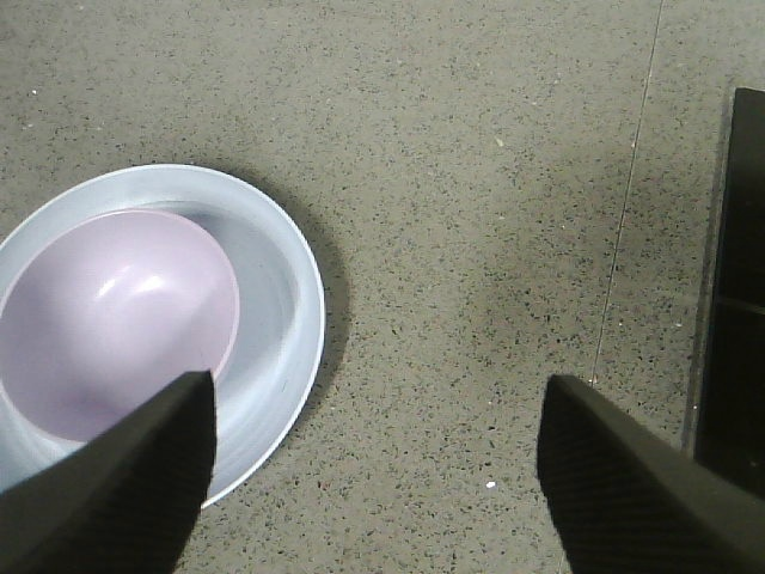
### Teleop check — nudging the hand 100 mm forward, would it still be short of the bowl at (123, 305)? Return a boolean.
True

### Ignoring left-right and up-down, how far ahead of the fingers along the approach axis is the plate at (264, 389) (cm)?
About 20.7 cm, forward only.

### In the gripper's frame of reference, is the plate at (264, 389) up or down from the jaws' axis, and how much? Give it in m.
Go 0.126 m down.

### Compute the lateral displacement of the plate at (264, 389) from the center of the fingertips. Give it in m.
It comes to 0.070 m left.

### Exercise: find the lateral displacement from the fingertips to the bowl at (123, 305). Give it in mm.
It comes to 163 mm left.

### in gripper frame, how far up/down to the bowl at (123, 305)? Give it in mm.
You'd move 87 mm down.

